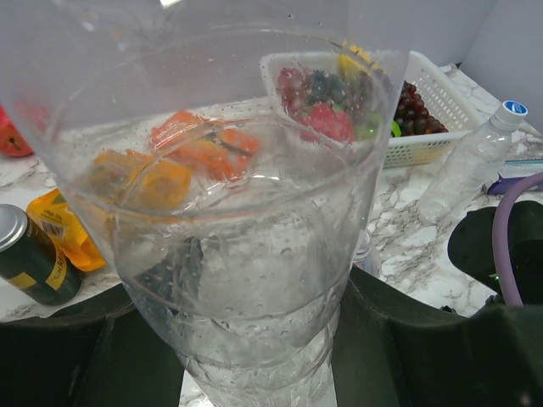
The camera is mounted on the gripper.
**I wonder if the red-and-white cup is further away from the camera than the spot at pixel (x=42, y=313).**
not in this picture

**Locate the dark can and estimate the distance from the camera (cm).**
(x=30, y=254), 32.5 centimeters

